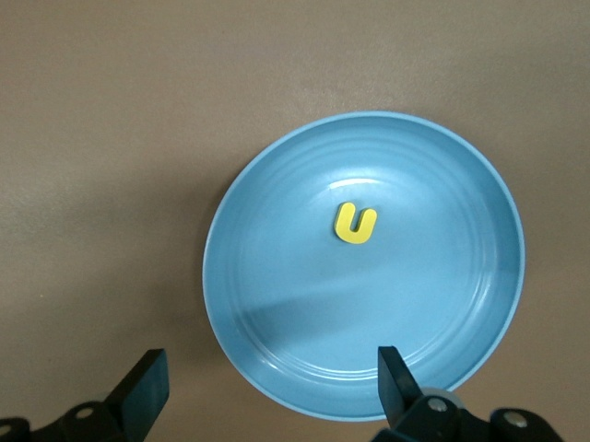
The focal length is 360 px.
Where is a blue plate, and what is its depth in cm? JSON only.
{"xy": [277, 369], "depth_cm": 23.7}
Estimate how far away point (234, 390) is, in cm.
25.3
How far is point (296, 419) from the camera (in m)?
0.260
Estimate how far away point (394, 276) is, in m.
0.237
